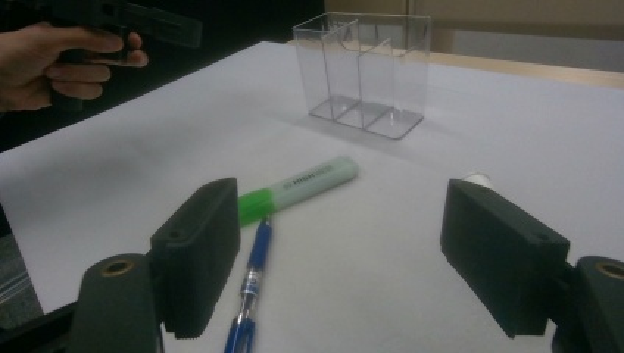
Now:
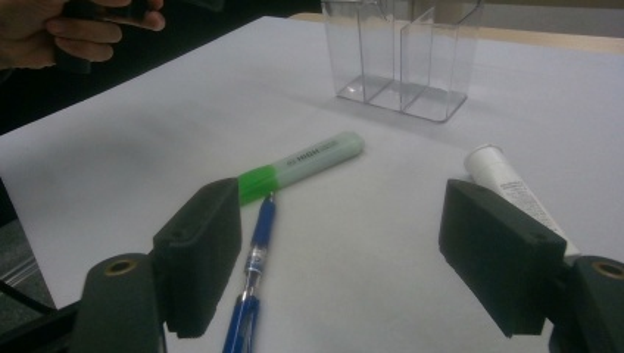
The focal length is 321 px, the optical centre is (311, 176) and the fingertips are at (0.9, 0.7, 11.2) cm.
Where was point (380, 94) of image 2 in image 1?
[346, 114]
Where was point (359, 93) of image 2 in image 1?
[328, 112]
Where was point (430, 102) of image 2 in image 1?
[389, 121]
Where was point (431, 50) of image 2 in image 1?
[388, 74]
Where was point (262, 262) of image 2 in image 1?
[258, 284]
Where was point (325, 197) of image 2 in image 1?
[320, 220]
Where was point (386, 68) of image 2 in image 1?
[351, 90]
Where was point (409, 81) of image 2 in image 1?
[372, 103]
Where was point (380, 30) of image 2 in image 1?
[344, 56]
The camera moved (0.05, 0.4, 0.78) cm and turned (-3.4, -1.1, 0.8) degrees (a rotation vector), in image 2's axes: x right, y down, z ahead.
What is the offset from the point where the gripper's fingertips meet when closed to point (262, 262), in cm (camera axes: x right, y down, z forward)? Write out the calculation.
Same point in image 1: (258, 284)
Lens distortion: small
Corrected for the turn = (258, 284) rotated by (3.4, 1.1, -0.8) degrees = (267, 264)
Disparity in x = 267 − 262 = 5 px, too small to triangulate
Depth ≈ 20.6 cm
Right of the camera = (x − centre x) × depth / focal length = (262 − 311) × 20.6 / 321 = -3.1 cm
Down from the camera = (y − centre y) × depth / focal length = (262 − 176) × 20.6 / 321 = 5.5 cm
Offset = (right, down, depth) − fingertips = (-3.1, 5.5, 20.6) − (0.9, 0.7, 11.2) = (-4.0, 4.8, 9.4) cm
Between the fingers? no
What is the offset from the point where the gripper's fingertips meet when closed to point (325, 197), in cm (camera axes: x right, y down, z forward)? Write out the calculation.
Same point in image 1: (320, 220)
Lens distortion: small
Corrected for the turn = (320, 220) rotated by (3.4, 1.1, -0.8) degrees = (327, 201)
Disparity in y = 201 − 197 = 4 px, too small to triangulate
Depth ≈ 24.6 cm
Right of the camera = (x − centre x) × depth / focal length = (325 − 311) × 24.6 / 321 = 1.1 cm
Down from the camera = (y − centre y) × depth / focal length = (197 − 176) × 24.6 / 321 = 1.6 cm
Offset = (right, down, depth) − fingertips = (1.1, 1.6, 24.6) − (0.9, 0.7, 11.2) = (0.2, 0.9, 13.4) cm
Between the fingers? no
